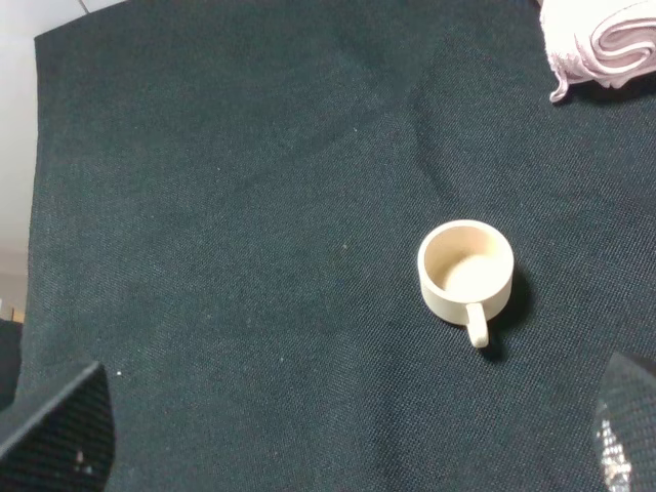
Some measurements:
How far is the cream cup at (465, 269) from me, looking through this camera?
A) 0.695 m
B) 1.219 m
C) 2.136 m
D) 0.397 m

D)

Range to the spot at (515, 111)?
A) 0.217 m
B) 0.317 m
C) 0.464 m
D) 0.679 m

C)

depth from camera for the spot at (128, 52)
A) 0.953 m
B) 0.352 m
C) 1.569 m
D) 0.579 m

D)

Depth to the spot at (313, 22), please.
A) 0.267 m
B) 1.163 m
C) 2.425 m
D) 0.557 m

D)

